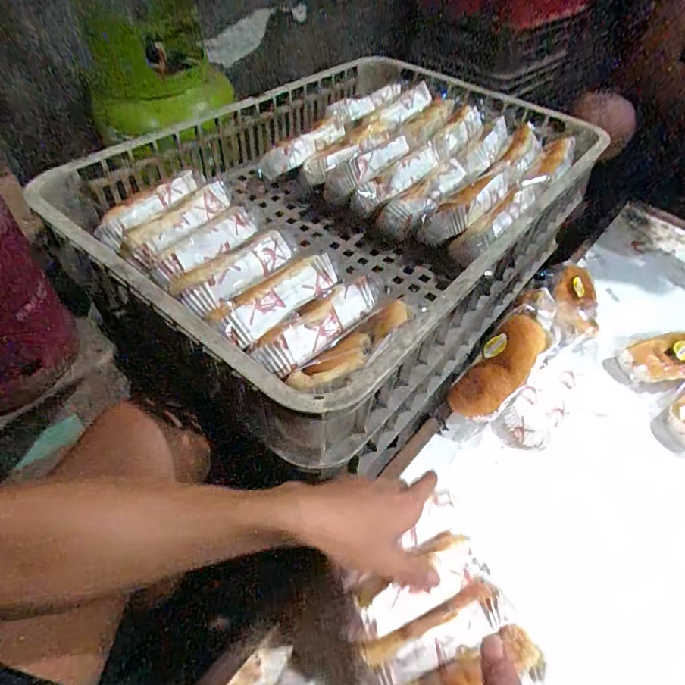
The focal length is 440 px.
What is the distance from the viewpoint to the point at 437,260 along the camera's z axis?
0.498 m

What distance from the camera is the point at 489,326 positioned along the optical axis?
23.12 inches

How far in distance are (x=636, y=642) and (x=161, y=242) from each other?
605mm

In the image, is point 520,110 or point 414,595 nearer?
point 414,595

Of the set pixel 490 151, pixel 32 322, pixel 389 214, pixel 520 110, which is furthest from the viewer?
pixel 520 110

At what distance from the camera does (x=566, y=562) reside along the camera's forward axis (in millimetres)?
474

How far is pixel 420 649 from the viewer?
345 mm

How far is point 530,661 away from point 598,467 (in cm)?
25.5

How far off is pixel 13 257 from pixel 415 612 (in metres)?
0.451

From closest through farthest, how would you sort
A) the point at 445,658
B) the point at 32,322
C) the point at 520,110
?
1. the point at 445,658
2. the point at 32,322
3. the point at 520,110

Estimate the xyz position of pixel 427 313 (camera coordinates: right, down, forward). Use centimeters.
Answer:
(6.7, -2.3, 34.5)

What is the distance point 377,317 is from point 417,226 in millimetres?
172

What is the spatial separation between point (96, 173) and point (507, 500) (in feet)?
1.954

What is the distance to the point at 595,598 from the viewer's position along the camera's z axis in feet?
1.486

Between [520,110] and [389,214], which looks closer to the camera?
[389,214]

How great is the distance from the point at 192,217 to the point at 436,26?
72.8 centimetres

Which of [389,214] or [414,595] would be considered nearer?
[414,595]

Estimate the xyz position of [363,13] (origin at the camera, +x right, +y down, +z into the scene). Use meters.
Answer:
(0.029, -0.458, 0.607)

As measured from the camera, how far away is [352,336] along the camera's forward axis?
0.377 metres

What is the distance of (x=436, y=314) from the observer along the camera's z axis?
34.5 centimetres

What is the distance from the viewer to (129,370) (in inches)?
18.07

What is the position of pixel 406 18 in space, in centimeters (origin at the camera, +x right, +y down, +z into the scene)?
(10.6, -53.6, 72.3)

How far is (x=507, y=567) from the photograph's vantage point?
483 millimetres
